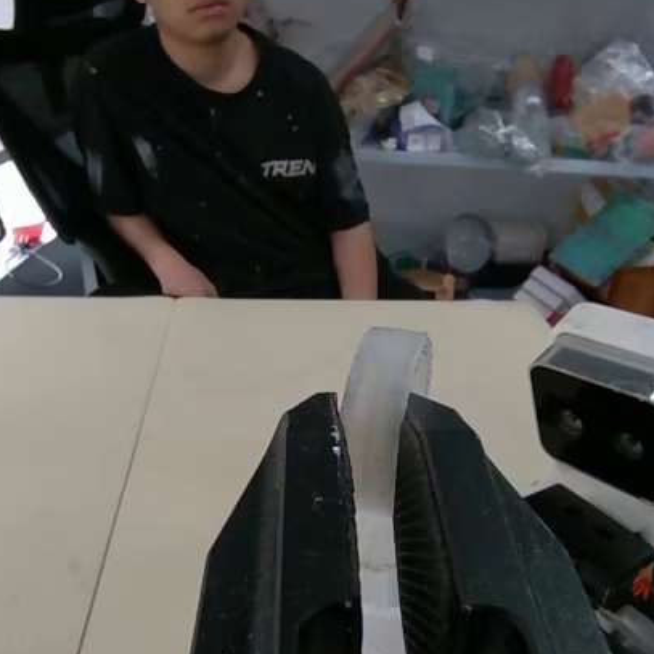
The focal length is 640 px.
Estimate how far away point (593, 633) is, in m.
0.060
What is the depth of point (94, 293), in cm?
94.4
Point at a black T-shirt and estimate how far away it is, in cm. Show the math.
Position in the image: (228, 153)
Opposite edges: (87, 164), (352, 159)
Span in pixels = sqrt((352 - 87)^2 + (164 - 159)^2) = 265 px
True span ≈ 38.7 cm
Depth = focal length * true span / span in pixels = 640 * 38.7 / 265 = 93.5 cm
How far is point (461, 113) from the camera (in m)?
1.541
